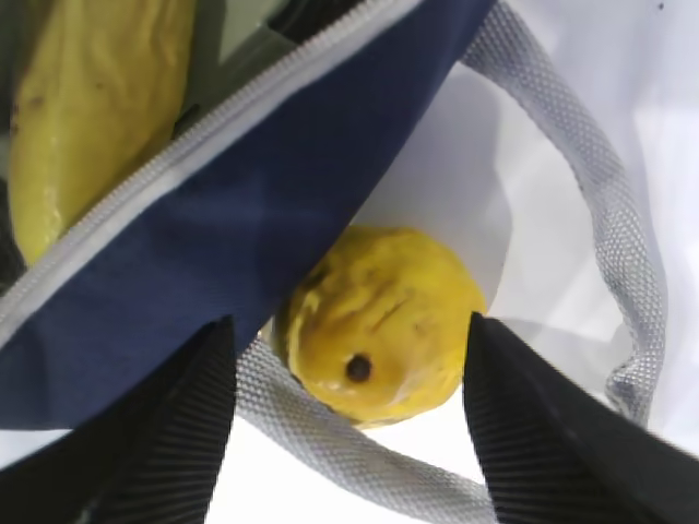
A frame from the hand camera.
Prompt: Compared with the lunch box lid located at (235, 39), is the banana located at (87, 120) on the right or the left in the picture?
Response: left

Prompt: In the photo, does the banana located at (87, 120) lie right or left of the pear located at (383, 317)?
Response: left

Prompt: Would the fingertips overshoot the level of the pear located at (383, 317) were the gripper moved 5 centimeters forward along its axis?
Response: yep

Prompt: quick one: in the image, would the lunch box lid located at (235, 39) go down or up to get to the banana located at (87, 120)?
Response: down

